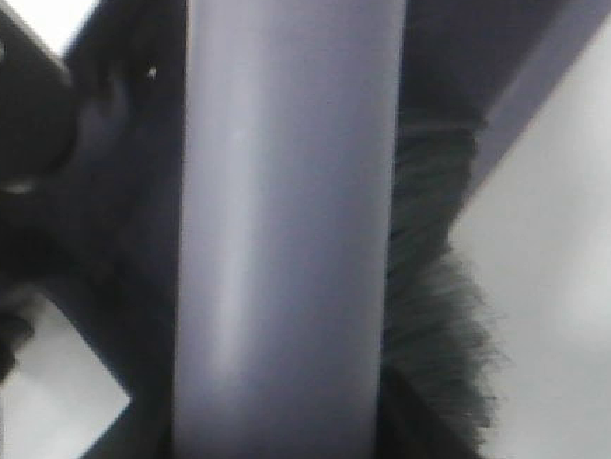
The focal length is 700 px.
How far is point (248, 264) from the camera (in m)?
0.091
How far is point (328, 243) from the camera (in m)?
0.091
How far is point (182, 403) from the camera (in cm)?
9.8
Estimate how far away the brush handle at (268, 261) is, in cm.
9.6
